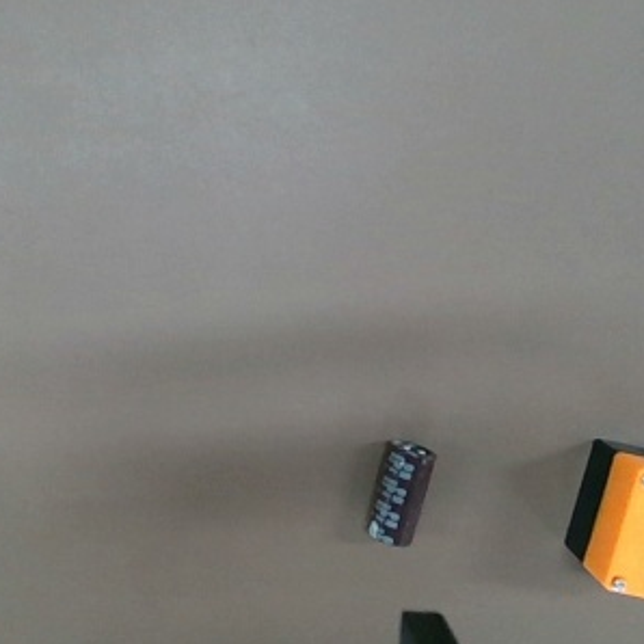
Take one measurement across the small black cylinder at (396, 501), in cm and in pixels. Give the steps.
Physical span ~ 6.5 cm
Endpoints: (384, 544), (413, 444)
Apparent span = sqrt((413 - 384)**2 + (544 - 444)**2) = 104 px
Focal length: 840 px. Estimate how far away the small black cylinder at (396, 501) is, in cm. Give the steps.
Depth = focal length * physical span / apparent span = 840 * 6.5 / 104 = 52.5 cm
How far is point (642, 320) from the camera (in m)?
0.53
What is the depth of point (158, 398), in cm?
54.2
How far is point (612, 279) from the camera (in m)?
0.52
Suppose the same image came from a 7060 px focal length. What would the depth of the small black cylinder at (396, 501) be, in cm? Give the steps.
Depth = focal length * physical span / apparent span = 7060 * 6.5 / 104 = 441.2 cm
